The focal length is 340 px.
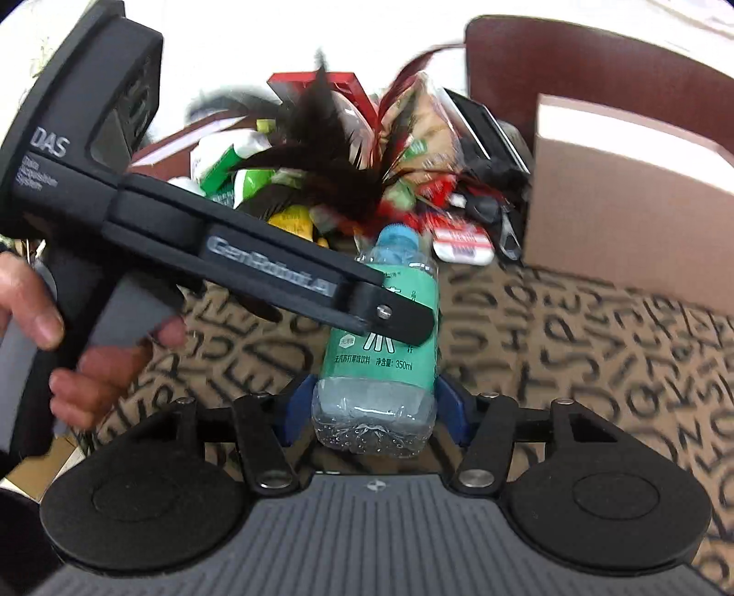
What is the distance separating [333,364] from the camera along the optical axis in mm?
121

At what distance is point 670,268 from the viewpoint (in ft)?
0.693

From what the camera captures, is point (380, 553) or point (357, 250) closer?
point (380, 553)

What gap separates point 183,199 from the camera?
7.2cm

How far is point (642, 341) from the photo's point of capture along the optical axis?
7.91 inches

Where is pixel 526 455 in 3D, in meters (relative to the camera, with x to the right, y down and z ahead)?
(0.081, 0.084, 0.157)

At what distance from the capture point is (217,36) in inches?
21.63

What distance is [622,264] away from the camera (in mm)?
236

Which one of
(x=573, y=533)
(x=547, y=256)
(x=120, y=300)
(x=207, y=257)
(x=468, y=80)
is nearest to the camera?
(x=573, y=533)

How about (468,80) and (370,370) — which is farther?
(468,80)

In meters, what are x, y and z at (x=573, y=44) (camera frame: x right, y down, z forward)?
(0.278, -0.356, 0.322)

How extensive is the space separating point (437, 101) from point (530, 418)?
395 millimetres

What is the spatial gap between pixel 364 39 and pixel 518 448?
0.612 m

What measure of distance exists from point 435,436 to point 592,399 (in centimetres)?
10.3

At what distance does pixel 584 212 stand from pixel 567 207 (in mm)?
15

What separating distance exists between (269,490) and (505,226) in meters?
0.304

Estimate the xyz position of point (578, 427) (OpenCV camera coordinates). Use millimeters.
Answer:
(53, 34, 74)

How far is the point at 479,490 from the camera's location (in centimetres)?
5.1

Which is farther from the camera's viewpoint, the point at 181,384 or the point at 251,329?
the point at 251,329

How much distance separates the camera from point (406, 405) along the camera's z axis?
0.111m

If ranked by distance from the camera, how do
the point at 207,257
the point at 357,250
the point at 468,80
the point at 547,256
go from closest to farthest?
the point at 207,257 < the point at 547,256 < the point at 357,250 < the point at 468,80

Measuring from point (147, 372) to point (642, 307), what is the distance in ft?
1.355

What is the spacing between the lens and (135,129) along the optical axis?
0.108m
